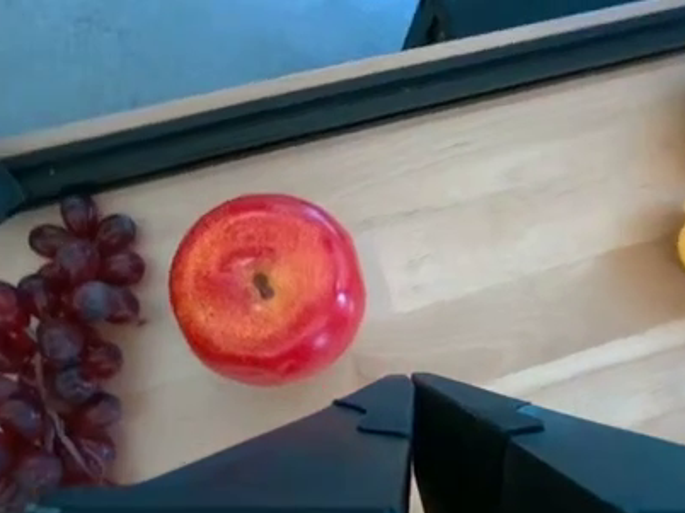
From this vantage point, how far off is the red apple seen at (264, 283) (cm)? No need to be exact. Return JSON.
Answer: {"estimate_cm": 21}
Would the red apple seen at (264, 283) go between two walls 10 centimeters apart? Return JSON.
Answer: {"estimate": true}
